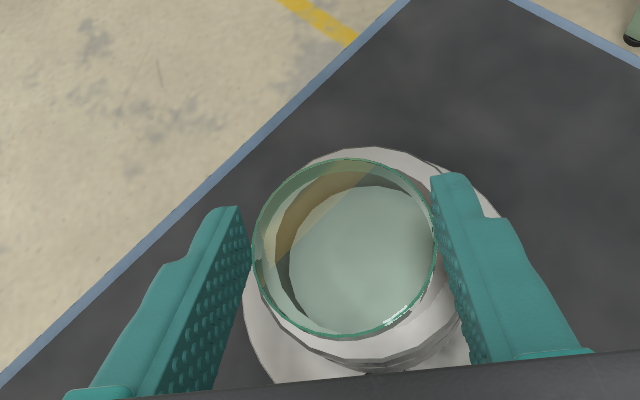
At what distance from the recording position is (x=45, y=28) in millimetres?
1664

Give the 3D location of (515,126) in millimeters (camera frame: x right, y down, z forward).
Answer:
(99, -37, 249)

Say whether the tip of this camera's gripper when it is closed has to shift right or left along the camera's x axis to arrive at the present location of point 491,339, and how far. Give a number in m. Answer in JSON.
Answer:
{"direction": "right", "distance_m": 0.024}

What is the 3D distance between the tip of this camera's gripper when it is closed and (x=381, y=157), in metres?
0.04

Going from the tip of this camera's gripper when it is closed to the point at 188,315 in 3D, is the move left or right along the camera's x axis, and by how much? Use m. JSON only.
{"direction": "left", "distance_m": 0.034}

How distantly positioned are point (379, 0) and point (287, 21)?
274mm

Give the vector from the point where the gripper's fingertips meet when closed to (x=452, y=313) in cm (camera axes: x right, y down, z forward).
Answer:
(3.7, 3.1, 0.6)

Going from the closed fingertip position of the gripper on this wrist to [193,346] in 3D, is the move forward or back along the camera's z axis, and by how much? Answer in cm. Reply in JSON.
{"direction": "back", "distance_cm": 4.7}

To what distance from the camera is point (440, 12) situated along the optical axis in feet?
0.94

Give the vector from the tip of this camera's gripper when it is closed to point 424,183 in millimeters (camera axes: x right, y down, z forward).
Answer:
(32, -12, 25)

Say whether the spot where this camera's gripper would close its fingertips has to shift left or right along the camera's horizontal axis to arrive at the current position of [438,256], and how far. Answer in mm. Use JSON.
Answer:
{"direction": "right", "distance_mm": 39}

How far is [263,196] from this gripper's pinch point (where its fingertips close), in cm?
11.6

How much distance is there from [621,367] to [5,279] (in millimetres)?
1537

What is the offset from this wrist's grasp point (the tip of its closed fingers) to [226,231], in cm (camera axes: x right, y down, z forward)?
(-3.1, 0.3, -1.5)

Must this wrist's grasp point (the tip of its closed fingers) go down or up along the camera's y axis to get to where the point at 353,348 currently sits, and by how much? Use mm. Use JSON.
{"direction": "down", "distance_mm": 42}

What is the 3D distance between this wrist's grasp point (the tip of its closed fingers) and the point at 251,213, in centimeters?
11.5

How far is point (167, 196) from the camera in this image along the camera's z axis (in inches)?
51.46

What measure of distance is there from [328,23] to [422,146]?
4.149 ft

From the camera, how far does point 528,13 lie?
0.27 meters

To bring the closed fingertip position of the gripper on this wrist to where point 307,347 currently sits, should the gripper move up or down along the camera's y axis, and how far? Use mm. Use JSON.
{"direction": "down", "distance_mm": 43}
